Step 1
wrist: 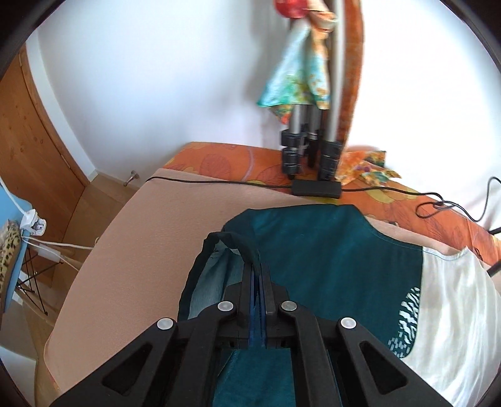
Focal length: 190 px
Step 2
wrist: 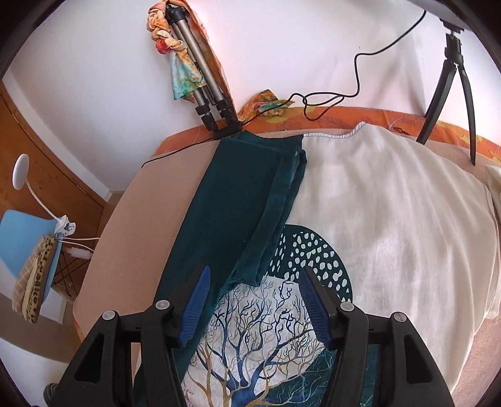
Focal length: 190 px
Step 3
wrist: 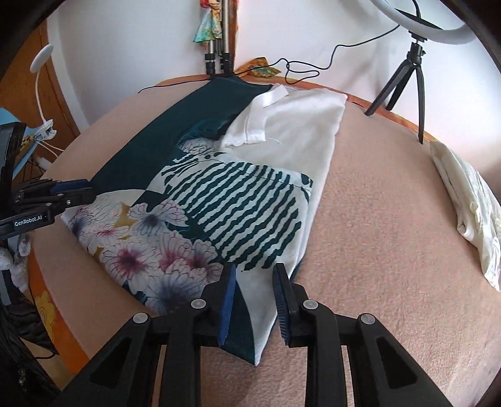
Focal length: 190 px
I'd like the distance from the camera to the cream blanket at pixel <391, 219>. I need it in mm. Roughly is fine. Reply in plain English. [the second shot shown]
The cream blanket at pixel <391, 219> appears at a camera distance of 168 millimeters.
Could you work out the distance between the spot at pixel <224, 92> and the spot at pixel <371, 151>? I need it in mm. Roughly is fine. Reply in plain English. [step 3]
The actual distance between the spot at pixel <224, 92> and the spot at pixel <371, 151> is close to 264 millimeters.
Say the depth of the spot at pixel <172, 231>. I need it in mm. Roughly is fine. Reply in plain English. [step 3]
The distance from the camera to the spot at pixel <172, 231> is 132 millimeters.
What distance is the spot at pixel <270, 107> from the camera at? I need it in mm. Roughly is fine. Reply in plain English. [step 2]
The estimated depth of the spot at pixel <270, 107> from the camera is 342 millimeters.
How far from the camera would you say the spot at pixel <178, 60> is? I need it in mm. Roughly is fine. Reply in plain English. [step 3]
Seen from the camera, the spot at pixel <178, 60> lies at a depth of 447 millimeters.
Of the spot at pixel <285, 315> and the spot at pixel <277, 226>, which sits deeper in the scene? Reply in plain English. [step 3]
Of the spot at pixel <285, 315> and the spot at pixel <277, 226>, the one with the larger depth is the spot at pixel <277, 226>.
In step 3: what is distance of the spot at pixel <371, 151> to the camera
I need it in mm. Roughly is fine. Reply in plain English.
The distance between the lens and the spot at pixel <371, 151> is 200 millimeters.
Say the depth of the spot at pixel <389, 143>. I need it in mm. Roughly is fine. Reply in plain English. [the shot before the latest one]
Seen from the camera, the spot at pixel <389, 143> lies at a depth of 224 millimeters.
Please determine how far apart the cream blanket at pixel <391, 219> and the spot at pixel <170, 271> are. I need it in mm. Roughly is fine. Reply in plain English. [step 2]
Going straight from the cream blanket at pixel <391, 219> to the spot at pixel <170, 271> covers 284 millimeters.
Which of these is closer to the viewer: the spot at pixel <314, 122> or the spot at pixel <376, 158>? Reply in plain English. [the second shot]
From the camera's viewpoint, the closer of the spot at pixel <314, 122> and the spot at pixel <376, 158> is the spot at pixel <376, 158>.
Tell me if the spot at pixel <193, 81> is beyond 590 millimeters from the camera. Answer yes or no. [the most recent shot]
No.
